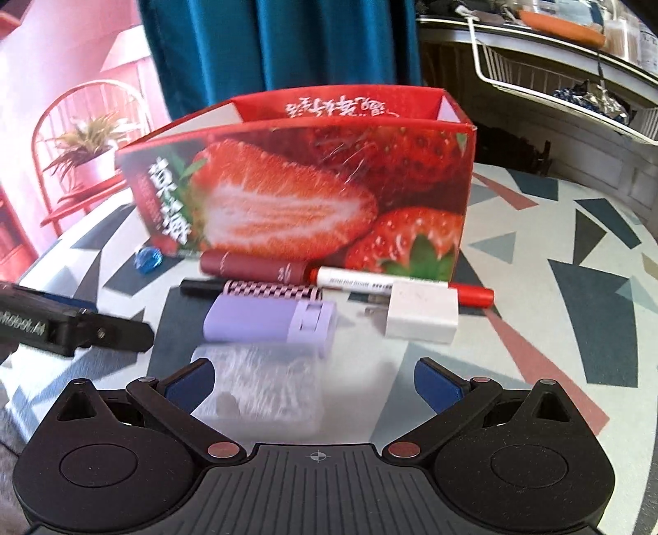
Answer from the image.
> For this image, is the plant located at (86, 144) less than 28 cm away from the camera? Write 1 for yes and 0 for no.
0
> Of the checkered pen located at (263, 290) and the white charger plug located at (421, 317), which sits deeper in the scene? Answer in a sentence.
It would be the checkered pen.
> How far away does the small blue bottle located at (148, 259) sit from the point where this was shot? I need it in cm. Tell me briefly.
28.5 cm or so.
> Give me the range from the camera to point (272, 405). I need it in cm. Tell me briefly.
Estimated at 17.2 cm.
> quick q: point (239, 258) under 45 cm from the cam? Write 1 for yes and 0 for no.
1
> Can you measure the red strawberry-printed box located at (312, 193) to the plant located at (86, 144)? I need it in cm. Tell me briefly.
91.1 cm or so.
> Along the viewing direction, how far away is the red strawberry-printed box located at (312, 193)? I need it in cm. Answer in a sentence.
I'd estimate 20.5 cm.
